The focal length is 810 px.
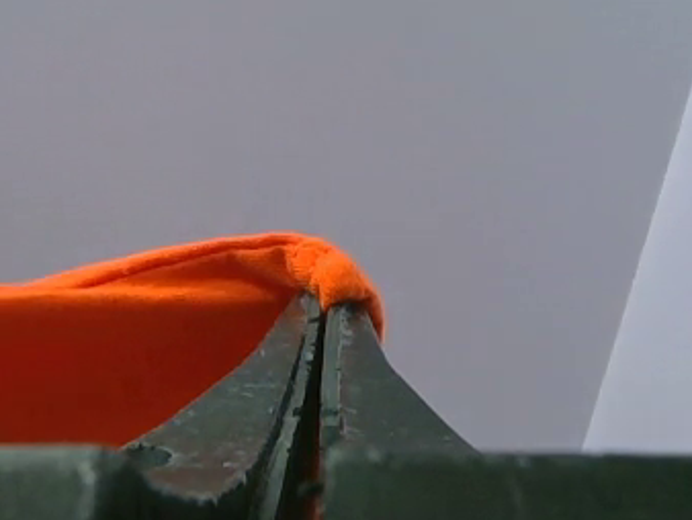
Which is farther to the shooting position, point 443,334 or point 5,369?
point 443,334

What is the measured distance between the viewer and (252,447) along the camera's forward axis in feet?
0.259

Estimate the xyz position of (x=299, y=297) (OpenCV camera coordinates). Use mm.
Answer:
(-8, 6, 140)

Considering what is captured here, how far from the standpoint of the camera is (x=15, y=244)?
2.704 ft

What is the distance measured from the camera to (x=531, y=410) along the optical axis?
866 mm

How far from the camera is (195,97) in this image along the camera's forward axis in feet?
2.543

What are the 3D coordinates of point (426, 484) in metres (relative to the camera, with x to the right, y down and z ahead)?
(0.003, 0.009, 0.034)

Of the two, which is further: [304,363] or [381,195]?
[381,195]

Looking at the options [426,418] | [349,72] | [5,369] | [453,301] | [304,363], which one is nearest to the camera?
[426,418]

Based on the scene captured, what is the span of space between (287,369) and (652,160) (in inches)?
29.72

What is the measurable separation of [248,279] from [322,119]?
645 millimetres

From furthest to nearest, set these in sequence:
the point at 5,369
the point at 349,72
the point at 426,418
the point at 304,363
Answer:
the point at 349,72, the point at 5,369, the point at 304,363, the point at 426,418

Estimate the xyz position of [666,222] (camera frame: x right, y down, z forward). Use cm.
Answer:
(31.7, -3.8, 79.0)

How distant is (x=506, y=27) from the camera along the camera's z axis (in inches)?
29.56

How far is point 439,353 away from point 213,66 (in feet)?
1.211

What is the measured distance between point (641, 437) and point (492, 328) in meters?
0.176

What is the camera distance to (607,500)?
1.30 inches

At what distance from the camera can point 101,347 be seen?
0.479 feet

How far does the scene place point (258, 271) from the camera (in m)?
0.147

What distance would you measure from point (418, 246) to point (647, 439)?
0.280 m

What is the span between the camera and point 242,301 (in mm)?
146

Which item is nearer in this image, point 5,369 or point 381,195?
point 5,369

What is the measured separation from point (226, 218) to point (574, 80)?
1.202 ft
